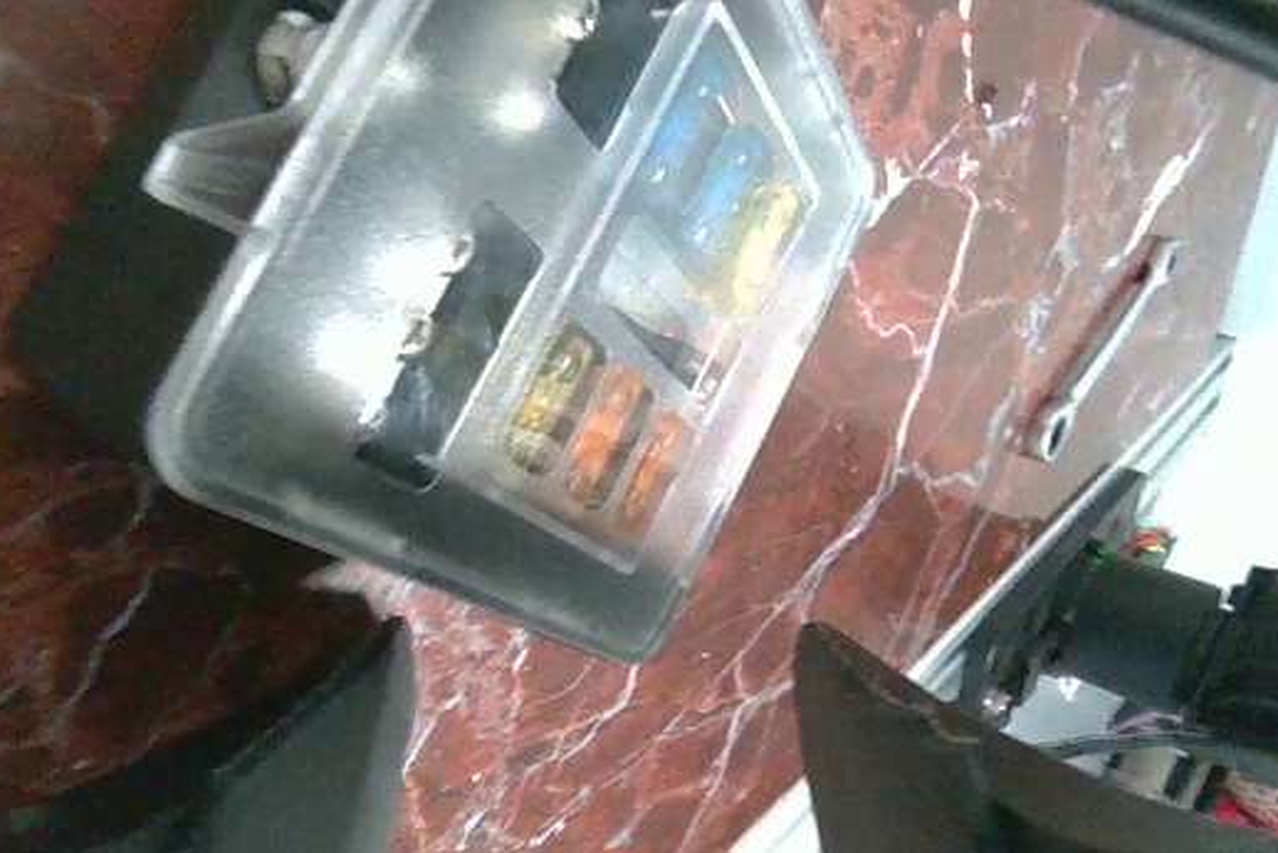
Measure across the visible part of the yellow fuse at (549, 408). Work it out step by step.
Real size ≈ 1.6 cm
Opposite edges: (521, 466), (584, 340)
Size in the image = √((584 - 521)² + (466 - 340)²) = 141 px
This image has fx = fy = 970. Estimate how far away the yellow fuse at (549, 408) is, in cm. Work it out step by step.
Distance from the camera = focal length · real size / size in the image = 970 · 1.6 / 141 = 11.0 cm
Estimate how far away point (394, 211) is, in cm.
8.4
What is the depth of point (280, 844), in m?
0.094
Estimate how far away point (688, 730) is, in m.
0.234
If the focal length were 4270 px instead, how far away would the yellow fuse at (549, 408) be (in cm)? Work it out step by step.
Distance from the camera = focal length · real size / size in the image = 4270 · 1.6 / 141 = 48.5 cm
